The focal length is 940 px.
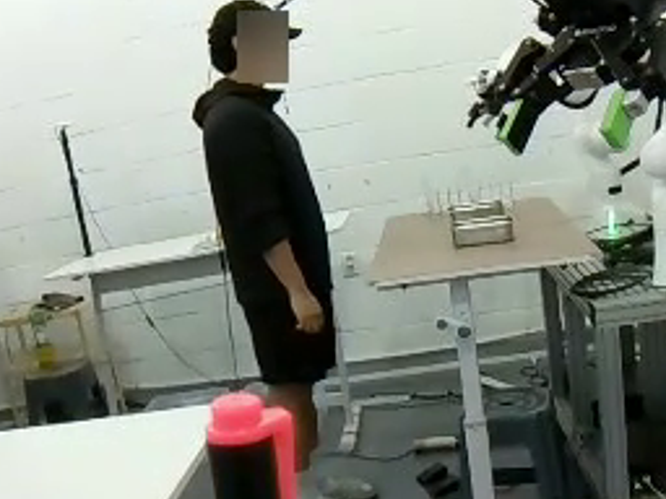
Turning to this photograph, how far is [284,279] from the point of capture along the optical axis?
8.573 ft

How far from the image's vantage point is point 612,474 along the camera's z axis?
242.1 cm

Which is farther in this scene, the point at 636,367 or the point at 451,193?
the point at 451,193

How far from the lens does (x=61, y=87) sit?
433.4 centimetres

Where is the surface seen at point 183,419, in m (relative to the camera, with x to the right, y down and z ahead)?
(-0.233, 0.265, 1.446)

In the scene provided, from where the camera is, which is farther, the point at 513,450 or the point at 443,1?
the point at 443,1

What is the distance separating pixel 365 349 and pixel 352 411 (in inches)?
20.39

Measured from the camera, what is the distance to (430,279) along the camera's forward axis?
2.392 meters

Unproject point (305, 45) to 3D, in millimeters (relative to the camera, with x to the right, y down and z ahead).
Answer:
(-113, -924, 4203)

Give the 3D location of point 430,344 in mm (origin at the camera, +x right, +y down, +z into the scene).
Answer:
(464, 443, 4446)

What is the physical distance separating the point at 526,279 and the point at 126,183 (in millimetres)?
1936

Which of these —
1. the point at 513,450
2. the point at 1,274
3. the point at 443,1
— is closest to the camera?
the point at 513,450

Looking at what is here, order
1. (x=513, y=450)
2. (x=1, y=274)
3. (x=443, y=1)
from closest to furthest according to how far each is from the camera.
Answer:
(x=513, y=450)
(x=443, y=1)
(x=1, y=274)

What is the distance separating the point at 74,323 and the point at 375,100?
168.5 centimetres

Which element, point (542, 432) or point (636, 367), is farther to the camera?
point (636, 367)

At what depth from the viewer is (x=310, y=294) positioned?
265.1 cm

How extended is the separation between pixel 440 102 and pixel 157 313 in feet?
5.408

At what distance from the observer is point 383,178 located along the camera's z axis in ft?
13.963

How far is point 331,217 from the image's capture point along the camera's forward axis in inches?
169.54

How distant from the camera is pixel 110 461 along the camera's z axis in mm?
1313

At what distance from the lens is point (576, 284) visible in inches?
101.40

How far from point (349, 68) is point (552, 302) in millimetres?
1484

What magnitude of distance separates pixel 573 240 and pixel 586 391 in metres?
0.679
